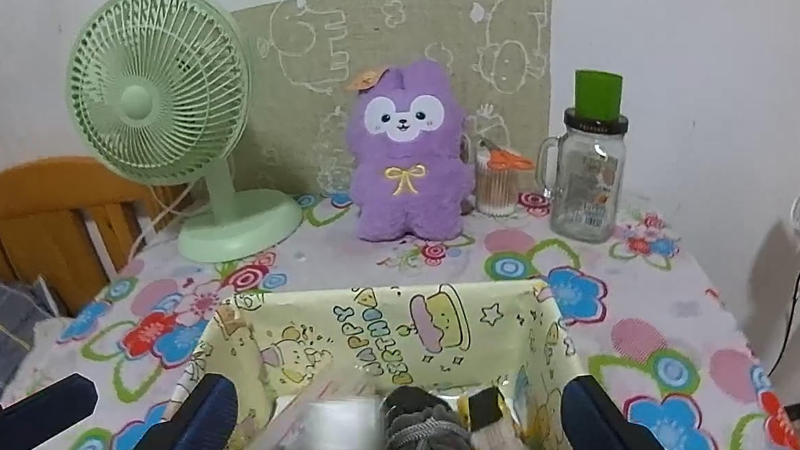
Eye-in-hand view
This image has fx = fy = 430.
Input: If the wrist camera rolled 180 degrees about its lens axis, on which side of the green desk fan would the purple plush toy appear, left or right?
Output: left
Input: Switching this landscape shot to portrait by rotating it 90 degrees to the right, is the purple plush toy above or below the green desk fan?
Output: below
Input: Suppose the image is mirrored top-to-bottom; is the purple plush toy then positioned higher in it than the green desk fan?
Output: yes
